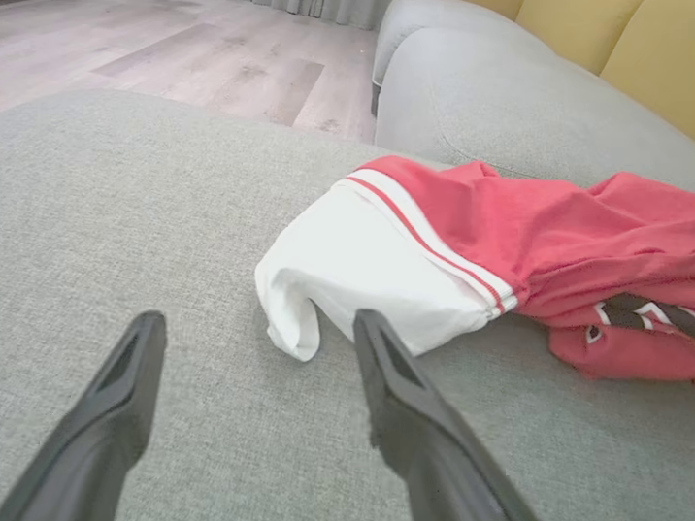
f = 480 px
From where the picture was taken, the garment seen at column 558, row 247 is about 245 millimetres away.
Seen from the camera, the spot at pixel column 421, row 18 lies at a depth of 1753 millimetres.
The spot at pixel column 3, row 139 is at a depth of 318 millimetres.
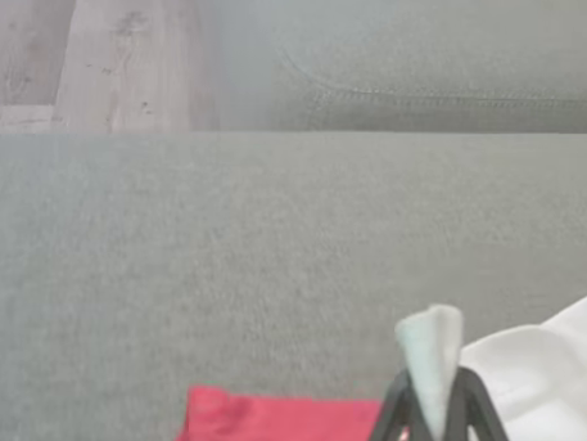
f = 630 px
From where the picture was taken, the spot at pixel column 168, row 13 is about 1592 millimetres away.
Seen from the camera, the spot at pixel column 283, row 265 lies at a depth of 284 millimetres.
The spot at pixel column 418, row 49 is at a depth of 593 millimetres.
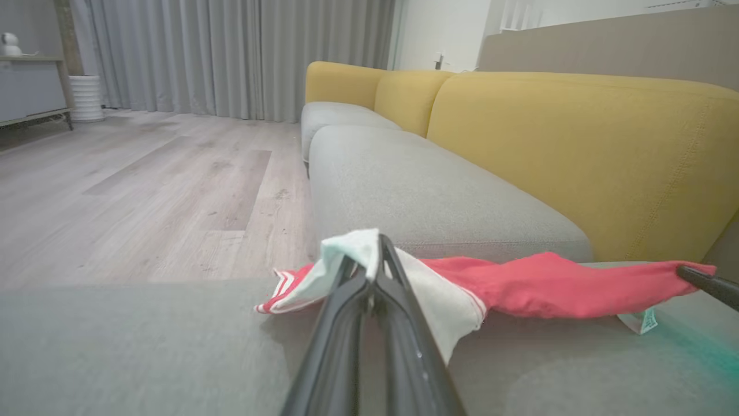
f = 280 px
From where the picture was taken, the spot at pixel column 547, row 21 is about 1468 millimetres away.
Seen from the camera, the teal tag seen at column 637, row 320 lies at a depth of 280 millimetres.
The yellow backrest seen at column 578, row 151 is at a depth of 698 millimetres.
